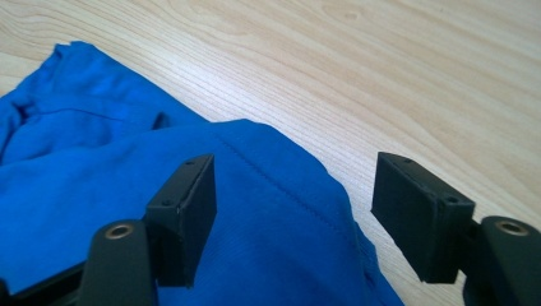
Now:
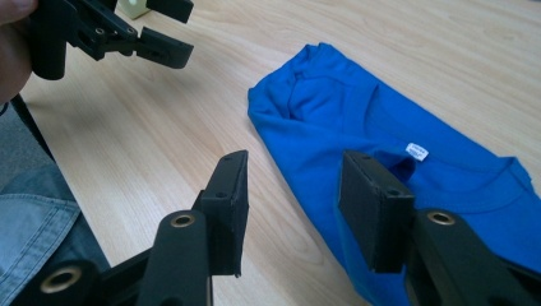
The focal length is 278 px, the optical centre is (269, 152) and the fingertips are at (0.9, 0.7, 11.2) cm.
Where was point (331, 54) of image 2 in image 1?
[88, 61]
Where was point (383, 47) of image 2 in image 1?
[191, 38]
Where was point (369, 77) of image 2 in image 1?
[158, 94]
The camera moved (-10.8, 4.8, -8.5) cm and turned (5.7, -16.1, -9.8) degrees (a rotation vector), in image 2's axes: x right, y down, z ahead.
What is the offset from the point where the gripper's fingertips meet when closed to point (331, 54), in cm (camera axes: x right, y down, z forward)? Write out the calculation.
In image 1: (88, 61)
Lens distortion: small
Corrected for the turn = (88, 61) rotated by (-5.7, 16.1, 9.8) degrees = (200, 80)
Disparity in x = 200 - 331 = -131 px
Pixels from centre = 200 - 269 = -69 px
Depth = (focal length · move right - pixels from centre · move ahead) / disparity = (278 · (-10.8) - (-69) · (-8.5)) / (-131) = (-3002.4 - 586.5) / (-131) = -3588.9 / (-131) = 27.4 cm
Right of the camera ≈ 6.0 cm
Down from the camera ≈ -9.8 cm
From the fingertips = (right, down, depth) - fingertips = (6.0, -9.8, 27.4) - (0.9, 0.7, 11.2) = (5.1, -10.5, 16.2) cm
Between the fingers? no
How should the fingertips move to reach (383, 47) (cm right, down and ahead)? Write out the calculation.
In image 1: (191, 38)
Lens distortion: small
Corrected for the turn = (191, 38) rotated by (-5.7, 16.1, 9.8) degrees = (289, 68)
Disparity in x = 289 - 383 = -94 px
Pixels from centre = 289 - 269 = 20 px
Depth = (focal length · move right - pixels from centre · move ahead) / disparity = (278 · (-10.8) - 20 · (-8.5)) / (-94) = (-3002.4 - (-170)) / (-94) = -2832.4 / (-94) = 30.1 cm
Right of the camera = (x - centre x) · depth / focal length = (383 - 269) · 30.1 / 278 = 12.3 cm
Down from the camera = (y - centre y) · depth / focal length = (47 - 152) · 30.1 / 278 = -11.4 cm
From the fingertips = (right, down, depth) - fingertips = (12.3, -11.4, 30.1) - (0.9, 0.7, 11.2) = (11.4, -12.1, 18.9) cm
Between the fingers? no
